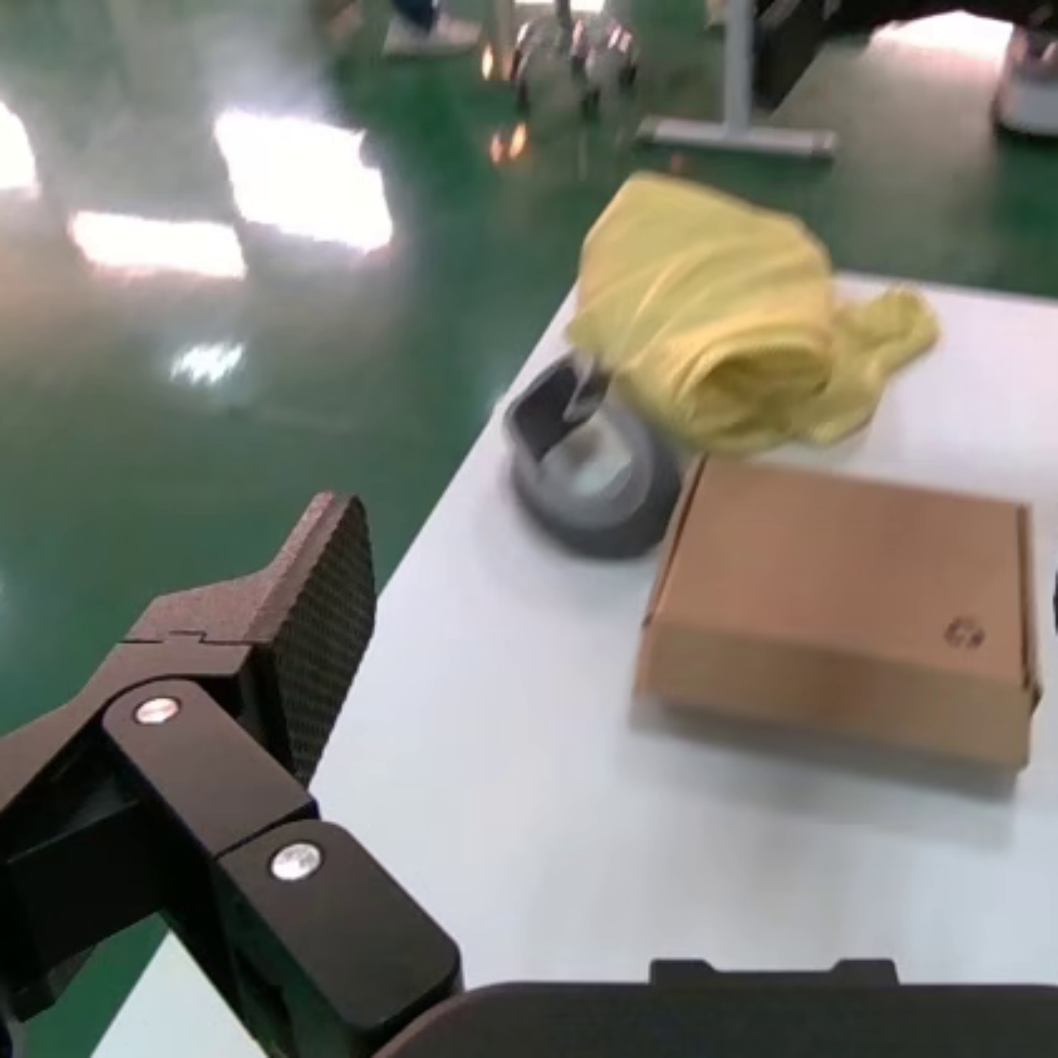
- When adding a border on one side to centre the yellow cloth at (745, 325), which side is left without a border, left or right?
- left
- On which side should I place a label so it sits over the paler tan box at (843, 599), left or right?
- right
